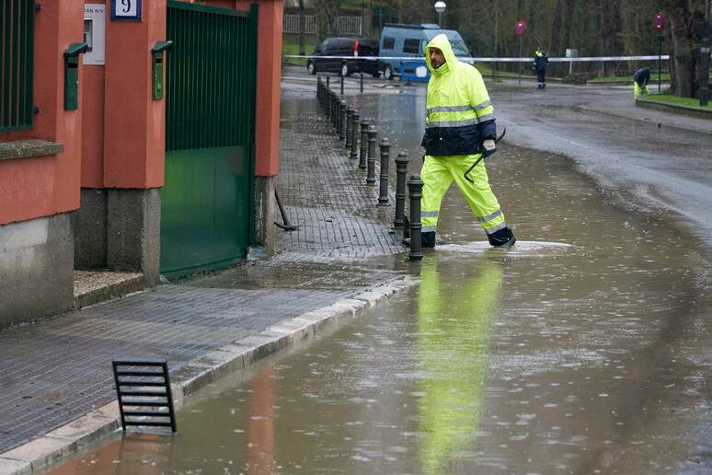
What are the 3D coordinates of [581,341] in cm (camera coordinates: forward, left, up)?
(904, -151, -70)

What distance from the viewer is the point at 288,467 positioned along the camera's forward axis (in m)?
6.16

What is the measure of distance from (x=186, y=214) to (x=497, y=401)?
486 centimetres

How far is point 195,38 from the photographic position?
11531 mm

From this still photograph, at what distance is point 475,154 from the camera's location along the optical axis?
45.1ft

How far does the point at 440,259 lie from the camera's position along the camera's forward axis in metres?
13.1

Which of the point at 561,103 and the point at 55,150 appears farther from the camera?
the point at 561,103

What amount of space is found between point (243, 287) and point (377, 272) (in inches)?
60.8

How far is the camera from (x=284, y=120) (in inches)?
1297

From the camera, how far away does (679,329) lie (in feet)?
31.1

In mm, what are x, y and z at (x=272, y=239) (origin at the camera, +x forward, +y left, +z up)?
(13242, 813, -22)

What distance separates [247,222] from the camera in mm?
12891

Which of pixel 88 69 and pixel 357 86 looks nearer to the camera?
pixel 88 69

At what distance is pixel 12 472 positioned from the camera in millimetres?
5793

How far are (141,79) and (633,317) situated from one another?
13.7 feet

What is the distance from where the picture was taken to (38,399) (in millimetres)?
6957

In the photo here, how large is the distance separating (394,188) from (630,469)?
13780 millimetres

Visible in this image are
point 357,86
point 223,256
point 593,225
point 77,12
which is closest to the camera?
point 77,12

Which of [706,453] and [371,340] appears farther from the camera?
[371,340]

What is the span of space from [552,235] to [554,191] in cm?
459

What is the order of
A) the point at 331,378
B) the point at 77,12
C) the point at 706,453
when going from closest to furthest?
the point at 706,453
the point at 331,378
the point at 77,12

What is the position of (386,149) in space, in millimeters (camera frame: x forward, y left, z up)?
(17797, -405, 1153)

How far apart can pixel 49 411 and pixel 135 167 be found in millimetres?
4157
